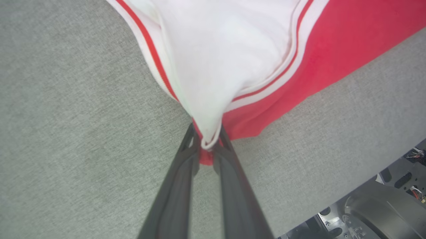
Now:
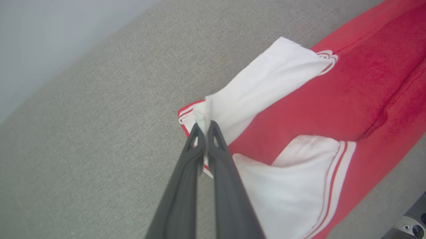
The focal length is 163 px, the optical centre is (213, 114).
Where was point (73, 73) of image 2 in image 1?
out of view
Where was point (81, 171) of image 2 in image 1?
out of view
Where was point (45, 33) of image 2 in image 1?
out of view
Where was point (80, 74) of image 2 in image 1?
out of view
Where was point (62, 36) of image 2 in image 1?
out of view
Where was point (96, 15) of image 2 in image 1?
out of view
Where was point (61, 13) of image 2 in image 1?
out of view
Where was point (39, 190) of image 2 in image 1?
out of view
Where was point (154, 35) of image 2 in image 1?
out of view
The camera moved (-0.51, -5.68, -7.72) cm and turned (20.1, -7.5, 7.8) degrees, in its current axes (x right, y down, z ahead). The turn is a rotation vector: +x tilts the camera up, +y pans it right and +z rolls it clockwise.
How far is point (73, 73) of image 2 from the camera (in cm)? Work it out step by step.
Same point in image 1: out of view, so can't triangulate
Depth ≈ 29.9 cm
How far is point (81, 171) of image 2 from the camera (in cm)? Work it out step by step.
Same point in image 1: out of view, so can't triangulate
Depth ≈ 22.8 cm
